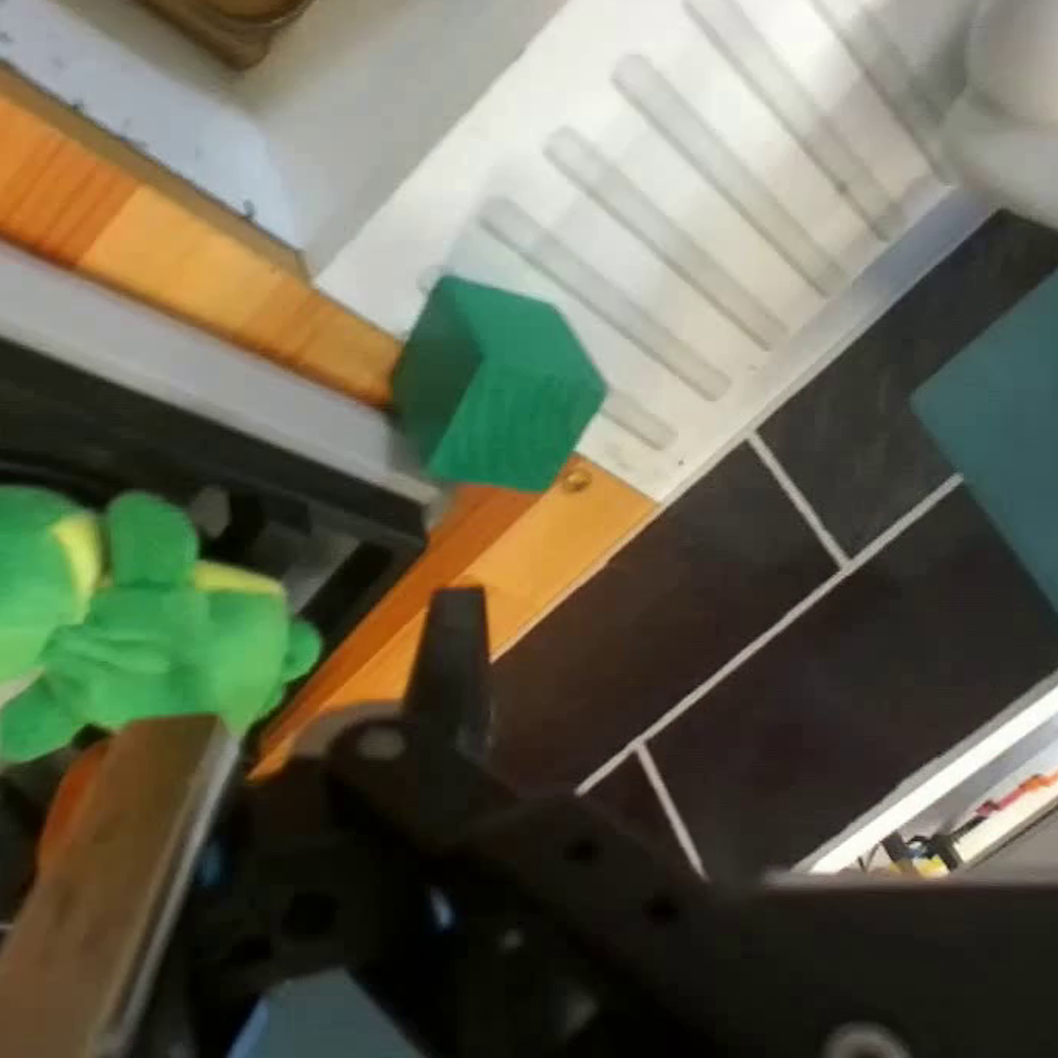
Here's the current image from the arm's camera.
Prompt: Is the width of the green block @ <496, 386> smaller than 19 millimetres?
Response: no

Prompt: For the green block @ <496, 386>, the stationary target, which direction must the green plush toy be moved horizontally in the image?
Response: right

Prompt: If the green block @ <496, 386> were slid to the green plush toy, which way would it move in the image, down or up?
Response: down

